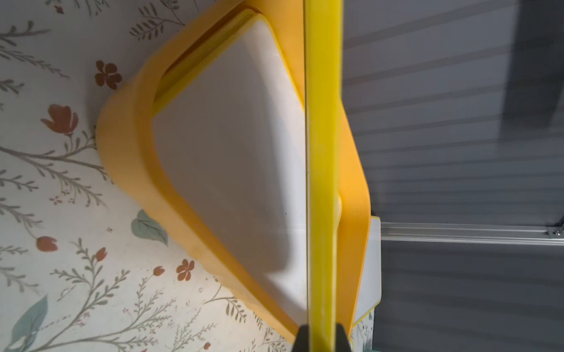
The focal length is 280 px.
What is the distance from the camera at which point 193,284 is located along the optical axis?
243 millimetres

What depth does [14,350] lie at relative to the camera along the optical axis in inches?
6.11

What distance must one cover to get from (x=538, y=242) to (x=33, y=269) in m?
0.858

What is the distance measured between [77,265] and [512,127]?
0.517 metres

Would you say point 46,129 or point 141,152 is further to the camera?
point 46,129

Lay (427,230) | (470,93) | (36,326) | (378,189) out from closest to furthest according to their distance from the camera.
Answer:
(36,326), (470,93), (378,189), (427,230)

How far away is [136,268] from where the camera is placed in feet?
0.675

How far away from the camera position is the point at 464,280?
0.643 metres

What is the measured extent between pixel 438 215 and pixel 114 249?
698mm

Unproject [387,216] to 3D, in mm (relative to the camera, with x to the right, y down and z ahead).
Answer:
(300, 105, 750)

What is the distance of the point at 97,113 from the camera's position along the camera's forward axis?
0.192 metres

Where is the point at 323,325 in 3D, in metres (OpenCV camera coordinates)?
(0.010, 0.033, 0.065)

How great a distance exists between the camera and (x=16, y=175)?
160 millimetres

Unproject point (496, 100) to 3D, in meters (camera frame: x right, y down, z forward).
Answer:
(0.294, -0.098, 0.350)

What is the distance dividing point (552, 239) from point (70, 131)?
2.811 feet

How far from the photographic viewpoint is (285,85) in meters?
0.332

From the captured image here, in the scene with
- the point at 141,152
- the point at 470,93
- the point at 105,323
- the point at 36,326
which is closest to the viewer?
the point at 141,152

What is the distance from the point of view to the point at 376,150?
1.680ft

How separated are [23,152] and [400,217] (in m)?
0.747

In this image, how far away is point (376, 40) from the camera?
0.332 m

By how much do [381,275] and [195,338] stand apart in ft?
2.028

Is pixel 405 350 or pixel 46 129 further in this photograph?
pixel 405 350

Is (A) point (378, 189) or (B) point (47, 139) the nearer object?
(B) point (47, 139)
